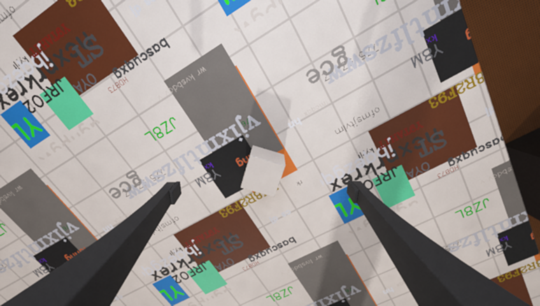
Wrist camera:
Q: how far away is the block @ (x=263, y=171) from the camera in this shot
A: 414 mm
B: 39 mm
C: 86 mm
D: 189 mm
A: D
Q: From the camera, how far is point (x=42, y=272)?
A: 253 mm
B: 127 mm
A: A
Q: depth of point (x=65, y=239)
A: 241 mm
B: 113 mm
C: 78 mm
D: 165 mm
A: A
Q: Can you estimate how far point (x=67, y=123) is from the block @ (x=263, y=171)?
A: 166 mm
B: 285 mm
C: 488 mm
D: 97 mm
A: A
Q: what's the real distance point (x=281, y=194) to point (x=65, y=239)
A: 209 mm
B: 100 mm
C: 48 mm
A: A
